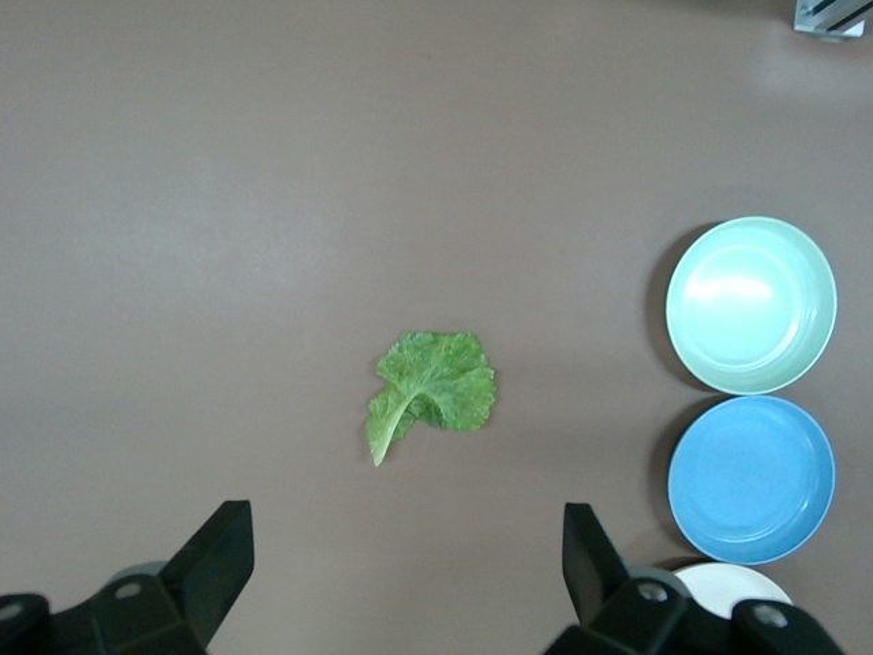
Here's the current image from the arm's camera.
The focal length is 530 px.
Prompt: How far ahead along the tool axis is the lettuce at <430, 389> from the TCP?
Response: 414 millimeters

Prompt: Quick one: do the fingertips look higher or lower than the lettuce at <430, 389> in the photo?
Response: lower

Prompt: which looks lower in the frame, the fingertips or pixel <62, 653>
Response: pixel <62, 653>

